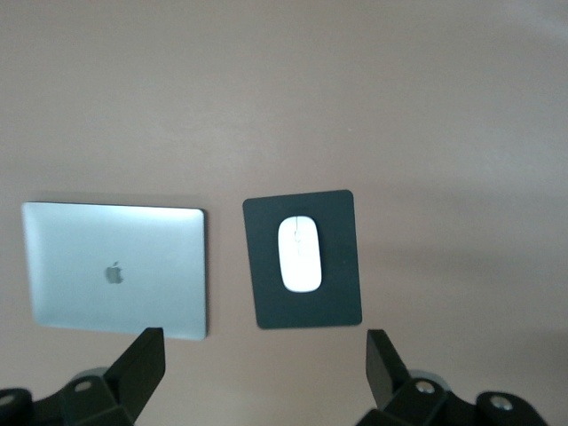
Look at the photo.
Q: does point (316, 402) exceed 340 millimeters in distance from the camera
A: yes
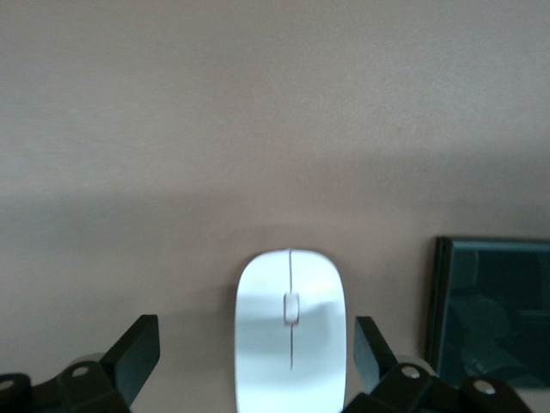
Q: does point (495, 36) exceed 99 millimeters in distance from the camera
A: yes
